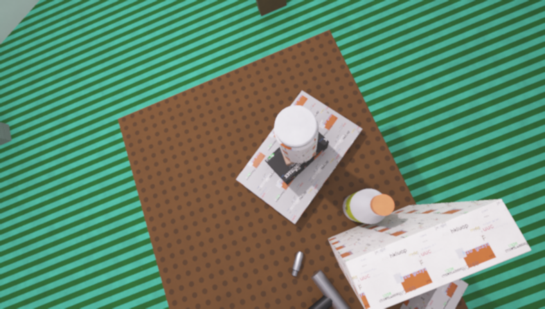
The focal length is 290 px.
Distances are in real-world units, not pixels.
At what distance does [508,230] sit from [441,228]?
0.07 meters

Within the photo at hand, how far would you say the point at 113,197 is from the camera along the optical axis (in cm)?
147.5

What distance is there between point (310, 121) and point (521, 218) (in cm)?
132.9

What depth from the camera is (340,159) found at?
63.1 centimetres

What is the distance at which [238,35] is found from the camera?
1570mm

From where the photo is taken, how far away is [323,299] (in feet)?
1.93

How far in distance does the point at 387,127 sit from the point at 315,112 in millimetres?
847

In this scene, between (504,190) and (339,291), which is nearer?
(339,291)

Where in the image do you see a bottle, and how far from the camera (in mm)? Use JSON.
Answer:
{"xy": [367, 206], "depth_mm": 445}

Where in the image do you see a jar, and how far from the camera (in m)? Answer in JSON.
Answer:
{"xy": [297, 133], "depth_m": 0.425}

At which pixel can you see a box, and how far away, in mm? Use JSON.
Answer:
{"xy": [425, 248], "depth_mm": 324}

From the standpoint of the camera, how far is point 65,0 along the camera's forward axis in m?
1.76

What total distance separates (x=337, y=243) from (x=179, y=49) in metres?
1.46

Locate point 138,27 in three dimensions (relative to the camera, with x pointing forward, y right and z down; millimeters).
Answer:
(1658, -767, -727)

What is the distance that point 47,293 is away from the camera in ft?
4.66

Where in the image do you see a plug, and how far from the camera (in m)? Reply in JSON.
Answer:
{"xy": [297, 263], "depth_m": 0.613}

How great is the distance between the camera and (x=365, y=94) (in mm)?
1421

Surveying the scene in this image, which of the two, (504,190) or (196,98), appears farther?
(504,190)

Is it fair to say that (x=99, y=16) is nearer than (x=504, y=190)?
No

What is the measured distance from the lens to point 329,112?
65.4 centimetres

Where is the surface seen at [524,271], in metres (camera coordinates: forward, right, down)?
(1.195, 1.038, 0.484)
